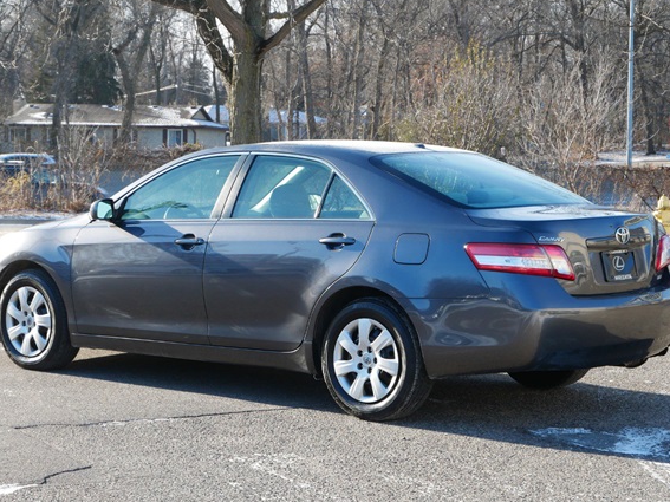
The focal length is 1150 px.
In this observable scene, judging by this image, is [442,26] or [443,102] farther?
[442,26]

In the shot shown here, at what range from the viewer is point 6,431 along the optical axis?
19.8 feet

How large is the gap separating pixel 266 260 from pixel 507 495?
2.29 m

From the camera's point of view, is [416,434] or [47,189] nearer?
[416,434]

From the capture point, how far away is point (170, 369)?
26.1 ft

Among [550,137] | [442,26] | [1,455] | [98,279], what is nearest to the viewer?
[1,455]

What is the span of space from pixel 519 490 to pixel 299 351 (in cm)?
192

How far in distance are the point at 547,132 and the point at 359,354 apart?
1913 cm

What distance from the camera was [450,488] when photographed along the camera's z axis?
5.02 meters

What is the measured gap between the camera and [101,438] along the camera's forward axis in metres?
5.92

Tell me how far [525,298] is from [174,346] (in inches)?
92.5

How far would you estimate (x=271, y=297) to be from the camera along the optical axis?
662 centimetres

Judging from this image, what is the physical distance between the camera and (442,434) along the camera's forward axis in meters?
6.04

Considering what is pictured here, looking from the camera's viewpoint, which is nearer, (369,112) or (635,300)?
(635,300)

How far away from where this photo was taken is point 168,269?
23.2 feet

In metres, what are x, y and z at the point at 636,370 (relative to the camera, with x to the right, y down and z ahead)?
(2.05, 0.81, 7.87)

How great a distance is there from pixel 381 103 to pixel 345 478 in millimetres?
49241

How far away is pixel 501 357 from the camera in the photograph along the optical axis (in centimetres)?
594

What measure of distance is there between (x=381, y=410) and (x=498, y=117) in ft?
61.1

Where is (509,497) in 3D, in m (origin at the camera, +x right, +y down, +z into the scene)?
(0.74, 1.04, 4.87)

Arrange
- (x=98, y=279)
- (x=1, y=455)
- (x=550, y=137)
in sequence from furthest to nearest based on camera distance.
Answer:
(x=550, y=137), (x=98, y=279), (x=1, y=455)

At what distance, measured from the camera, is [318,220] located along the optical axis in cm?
659

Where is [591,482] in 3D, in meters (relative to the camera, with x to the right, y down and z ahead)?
(1.13, 1.02, 5.10)
